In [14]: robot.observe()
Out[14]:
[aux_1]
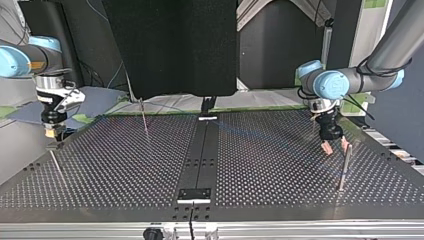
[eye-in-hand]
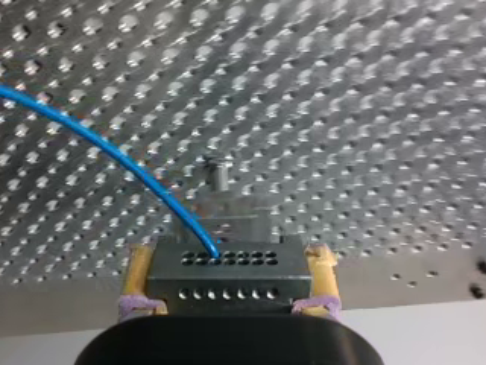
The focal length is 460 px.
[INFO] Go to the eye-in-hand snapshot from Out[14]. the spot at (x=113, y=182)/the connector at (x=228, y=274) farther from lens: The spot at (x=113, y=182).
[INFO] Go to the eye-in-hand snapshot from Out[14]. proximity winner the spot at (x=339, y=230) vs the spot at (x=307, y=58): The spot at (x=307, y=58).
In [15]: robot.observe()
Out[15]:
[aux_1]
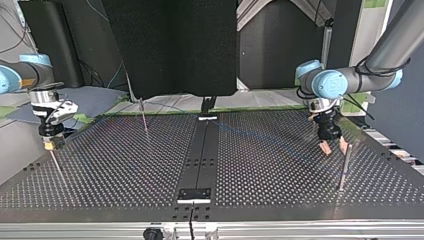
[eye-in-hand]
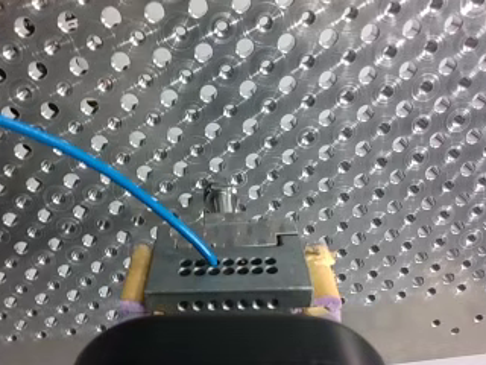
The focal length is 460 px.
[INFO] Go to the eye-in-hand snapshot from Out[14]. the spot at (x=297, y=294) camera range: 111 mm.
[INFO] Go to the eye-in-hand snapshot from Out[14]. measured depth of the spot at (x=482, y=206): 349 mm.
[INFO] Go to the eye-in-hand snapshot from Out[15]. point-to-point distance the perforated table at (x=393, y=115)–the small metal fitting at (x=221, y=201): 102 mm.
